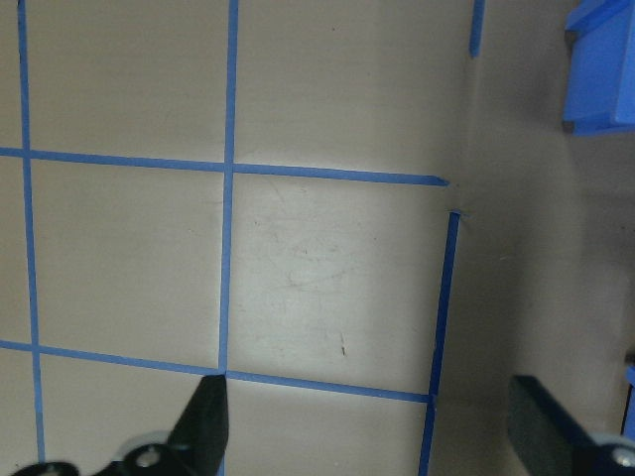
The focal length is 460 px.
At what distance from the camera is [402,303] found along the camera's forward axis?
0.49 metres

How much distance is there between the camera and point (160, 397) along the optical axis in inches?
21.91

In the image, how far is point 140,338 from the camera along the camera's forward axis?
548mm

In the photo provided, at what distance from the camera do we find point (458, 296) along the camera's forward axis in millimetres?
485

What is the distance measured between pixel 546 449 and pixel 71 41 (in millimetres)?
575

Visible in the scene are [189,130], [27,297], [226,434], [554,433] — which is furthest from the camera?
[27,297]

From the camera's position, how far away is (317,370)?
1.712 ft

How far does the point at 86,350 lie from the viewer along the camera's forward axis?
1.840 ft

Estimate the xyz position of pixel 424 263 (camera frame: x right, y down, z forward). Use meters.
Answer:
(0.108, 0.026, 0.485)

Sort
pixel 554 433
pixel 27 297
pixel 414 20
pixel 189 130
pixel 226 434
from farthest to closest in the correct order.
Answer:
pixel 27 297 > pixel 189 130 > pixel 414 20 > pixel 226 434 > pixel 554 433

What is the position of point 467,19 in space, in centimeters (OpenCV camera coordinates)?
(14.1, -21.1, 44.2)

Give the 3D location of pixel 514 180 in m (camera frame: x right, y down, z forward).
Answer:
(0.193, -0.058, 0.459)

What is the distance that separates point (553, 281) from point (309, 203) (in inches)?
10.40

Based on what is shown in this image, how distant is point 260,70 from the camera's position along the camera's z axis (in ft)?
1.57

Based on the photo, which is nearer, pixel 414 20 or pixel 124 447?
pixel 414 20

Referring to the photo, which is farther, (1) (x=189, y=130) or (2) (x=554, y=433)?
(1) (x=189, y=130)

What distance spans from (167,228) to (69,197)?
0.12 meters

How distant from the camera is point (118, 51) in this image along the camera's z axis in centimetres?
49.6

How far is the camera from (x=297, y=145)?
0.48 meters

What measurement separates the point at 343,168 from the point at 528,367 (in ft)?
0.94

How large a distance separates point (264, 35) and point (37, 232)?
1.154 feet

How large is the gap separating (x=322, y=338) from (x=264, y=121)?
0.25 m
